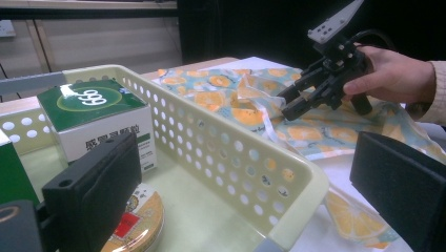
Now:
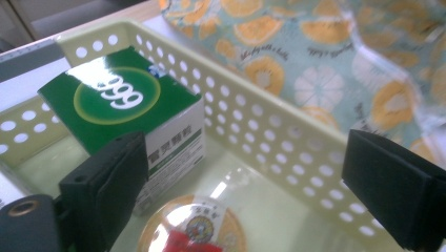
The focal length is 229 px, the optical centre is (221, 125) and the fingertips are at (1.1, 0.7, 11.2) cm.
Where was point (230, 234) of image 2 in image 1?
[150, 209]
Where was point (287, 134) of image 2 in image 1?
[209, 134]
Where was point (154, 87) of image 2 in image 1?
[117, 97]
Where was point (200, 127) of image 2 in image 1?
[148, 132]
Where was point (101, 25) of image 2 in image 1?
[98, 67]
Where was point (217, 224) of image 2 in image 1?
[142, 201]
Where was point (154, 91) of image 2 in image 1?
[116, 99]
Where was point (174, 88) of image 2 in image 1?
[132, 99]
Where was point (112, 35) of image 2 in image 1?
[105, 75]
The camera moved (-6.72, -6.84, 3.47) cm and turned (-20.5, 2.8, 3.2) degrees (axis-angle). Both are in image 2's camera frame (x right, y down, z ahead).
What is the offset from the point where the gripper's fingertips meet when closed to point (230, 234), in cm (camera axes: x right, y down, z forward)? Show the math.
Same point in image 1: (150, 209)
Lens distortion: small
With the camera's turn undone = (150, 209) rotated by (20.5, -2.8, -3.2) degrees = (145, 128)
Parallax in y = 128 − 234 = -106 px
Pixels from centre = 128 − 125 = 3 px
Depth = (focal length × move down − pixels from centre × move ahead) / parallax = (229 × (-6.84) − 3 × 3.47) / (-106) = (-1566.36 − 10.41) / (-106) = -1576.77 / (-106) = 14.9 cm
Right of the camera = (x − centre x) × depth / focal length = (230 − 221) × 14.9 / 229 = 0.6 cm
Down from the camera = (y − centre y) × depth / focal length = (234 − 125) × 14.9 / 229 = 7.1 cm
From the fingertips = (right, down, depth) − fingertips = (0.6, 7.1, 14.9) − (1.1, 0.7, 11.2) = (-0.5, 6.4, 3.7) cm
Would the fingertips close on that exact spot? no
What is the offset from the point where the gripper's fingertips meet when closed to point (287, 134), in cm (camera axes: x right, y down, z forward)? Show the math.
Same point in image 1: (209, 134)
Lens distortion: small
With the camera's turn undone = (209, 134) rotated by (20.5, -2.8, -3.2) degrees = (195, 50)
Parallax in x = 195 − 287 = -92 px
Pixels from centre = 195 − 221 = -26 px
Depth = (focal length × move right − pixels from centre × move ahead) / parallax = (229 × (-6.72) − (-26) × 3.47) / (-92) = (-1538.88 − (-90.22)) / (-92) = -1448.66 / (-92) = 15.7 cm
Right of the camera = (x − centre x) × depth / focal length = (287 − 221) × 15.7 / 229 = 4.5 cm
Down from the camera = (y − centre y) × depth / focal length = (134 − 125) × 15.7 / 229 = 0.6 cm
From the fingertips = (right, down, depth) − fingertips = (4.5, 0.6, 15.7) − (1.1, 0.7, 11.2) = (3.4, -0.1, 4.5) cm
Would the fingertips close on that exact spot? no
